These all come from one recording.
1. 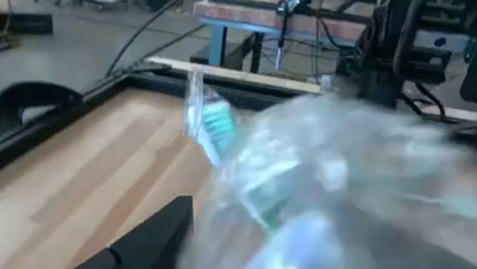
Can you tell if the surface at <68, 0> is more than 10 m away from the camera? No.
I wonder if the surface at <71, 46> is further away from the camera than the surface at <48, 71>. Yes.
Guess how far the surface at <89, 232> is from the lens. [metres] 0.32 m, roughly.
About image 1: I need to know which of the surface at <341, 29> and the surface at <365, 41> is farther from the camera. The surface at <341, 29>.
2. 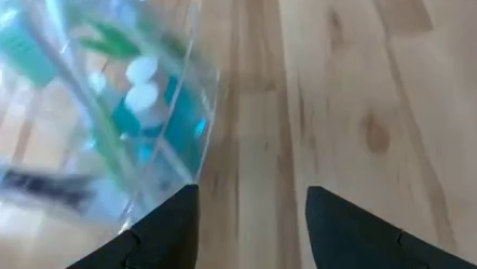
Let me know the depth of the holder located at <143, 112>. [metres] Approximately 0.22 m.
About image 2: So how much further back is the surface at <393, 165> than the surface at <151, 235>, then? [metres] The surface at <393, 165> is 0.20 m farther back.
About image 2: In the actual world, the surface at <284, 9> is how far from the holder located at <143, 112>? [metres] Approximately 0.23 m.
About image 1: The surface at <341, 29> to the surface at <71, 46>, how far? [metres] Approximately 3.25 m.
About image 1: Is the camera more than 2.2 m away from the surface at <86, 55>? Yes.
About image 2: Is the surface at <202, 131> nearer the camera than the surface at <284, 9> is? Yes.
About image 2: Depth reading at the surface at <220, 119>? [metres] 0.33 m.
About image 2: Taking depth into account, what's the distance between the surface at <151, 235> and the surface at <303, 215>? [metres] Around 0.21 m.
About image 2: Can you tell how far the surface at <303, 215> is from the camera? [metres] Maybe 0.26 m.
